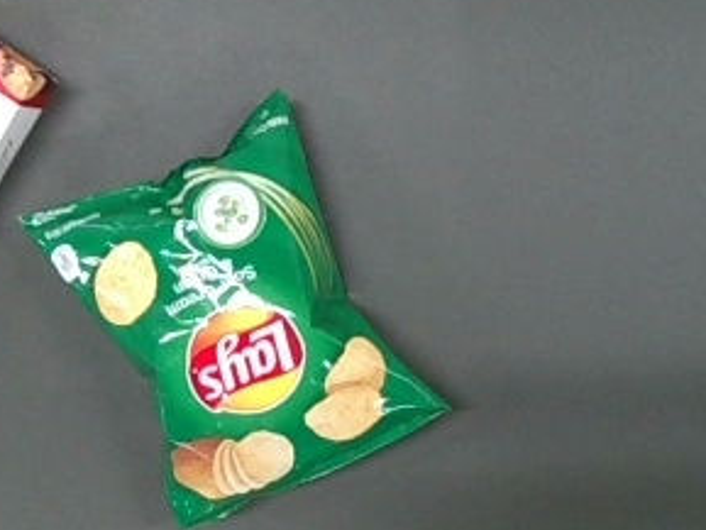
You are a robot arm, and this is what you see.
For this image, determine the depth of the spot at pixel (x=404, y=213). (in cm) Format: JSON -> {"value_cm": 53.8}
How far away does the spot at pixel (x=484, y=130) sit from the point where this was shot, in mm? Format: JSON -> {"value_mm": 533}
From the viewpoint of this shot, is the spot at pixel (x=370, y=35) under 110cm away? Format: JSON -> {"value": true}
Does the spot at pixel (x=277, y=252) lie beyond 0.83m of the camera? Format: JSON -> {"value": false}
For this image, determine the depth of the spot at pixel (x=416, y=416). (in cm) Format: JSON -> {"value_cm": 52.1}
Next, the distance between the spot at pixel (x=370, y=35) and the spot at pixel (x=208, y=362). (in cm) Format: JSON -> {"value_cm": 19.8}
